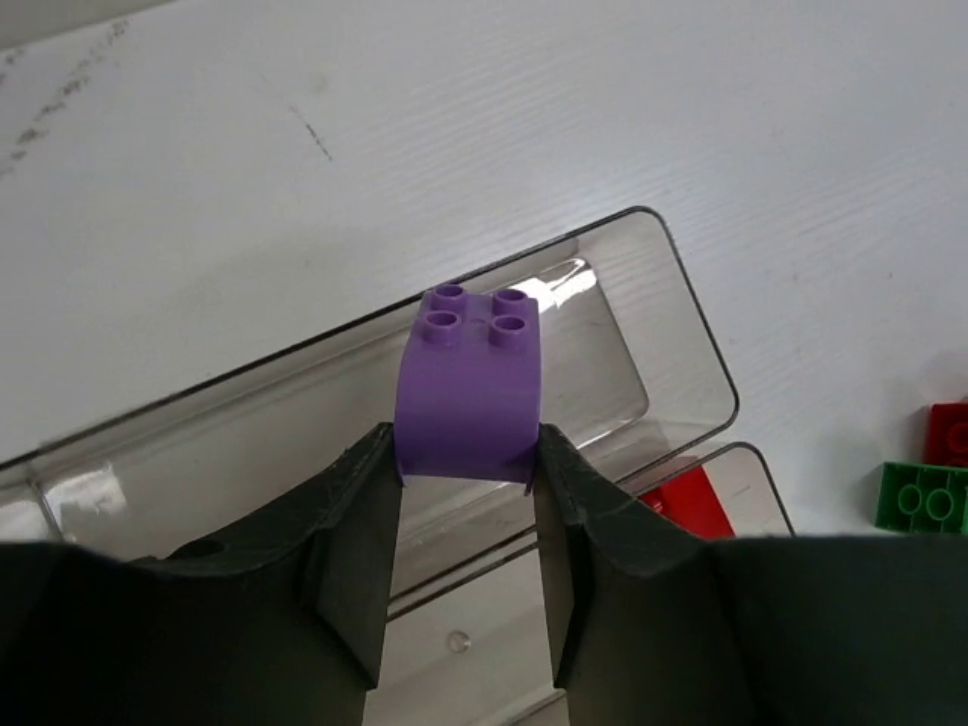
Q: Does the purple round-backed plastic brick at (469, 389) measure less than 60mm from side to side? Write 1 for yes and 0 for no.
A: 1
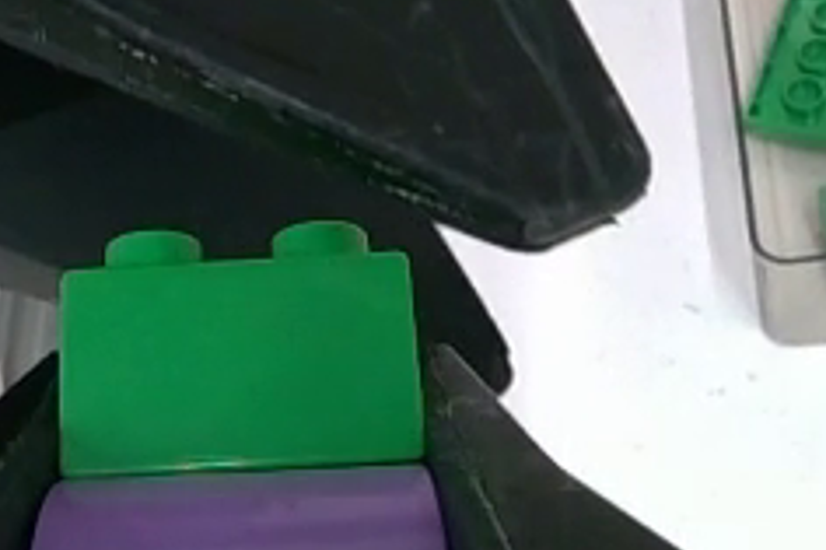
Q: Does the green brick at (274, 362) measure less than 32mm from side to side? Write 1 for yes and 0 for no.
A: 1
